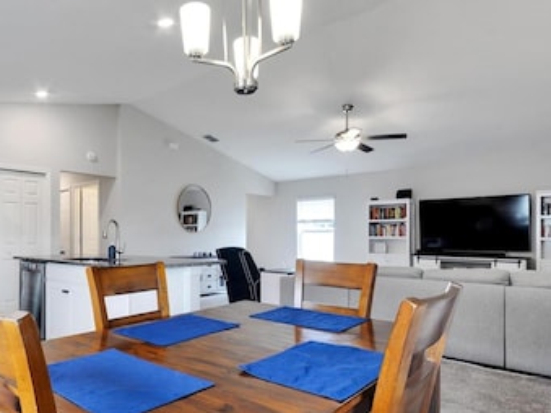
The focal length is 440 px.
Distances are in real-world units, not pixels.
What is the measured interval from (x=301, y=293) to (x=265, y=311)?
242mm

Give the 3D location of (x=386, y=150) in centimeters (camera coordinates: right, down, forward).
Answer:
(167, -88, 744)

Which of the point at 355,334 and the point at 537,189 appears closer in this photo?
the point at 355,334

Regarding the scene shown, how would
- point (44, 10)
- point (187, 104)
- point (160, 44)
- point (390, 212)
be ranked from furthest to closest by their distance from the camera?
point (390, 212) → point (187, 104) → point (160, 44) → point (44, 10)

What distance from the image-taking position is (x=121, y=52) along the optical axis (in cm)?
406

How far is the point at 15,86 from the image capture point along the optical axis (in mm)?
4502

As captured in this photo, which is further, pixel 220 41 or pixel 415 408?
pixel 220 41

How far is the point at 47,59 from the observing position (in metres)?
3.88

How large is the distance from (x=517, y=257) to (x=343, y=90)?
365 centimetres

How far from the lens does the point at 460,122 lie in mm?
6409

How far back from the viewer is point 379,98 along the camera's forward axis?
5805 millimetres

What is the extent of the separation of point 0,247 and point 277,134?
4.30 metres

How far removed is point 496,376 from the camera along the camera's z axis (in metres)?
3.67

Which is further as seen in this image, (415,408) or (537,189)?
(537,189)

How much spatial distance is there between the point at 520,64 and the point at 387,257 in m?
3.86

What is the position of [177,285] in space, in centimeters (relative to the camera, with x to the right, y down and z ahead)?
(-80, 63, 348)

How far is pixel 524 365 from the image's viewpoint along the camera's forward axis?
374cm

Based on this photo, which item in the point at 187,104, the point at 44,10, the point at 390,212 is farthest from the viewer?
the point at 390,212

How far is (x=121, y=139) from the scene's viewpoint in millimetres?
6311

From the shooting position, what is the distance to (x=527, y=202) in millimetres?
7107

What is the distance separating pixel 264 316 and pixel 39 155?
4777 millimetres

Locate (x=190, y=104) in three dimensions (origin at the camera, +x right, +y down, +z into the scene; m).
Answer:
(-1.27, -1.47, 6.35)

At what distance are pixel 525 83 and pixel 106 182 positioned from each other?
213 inches
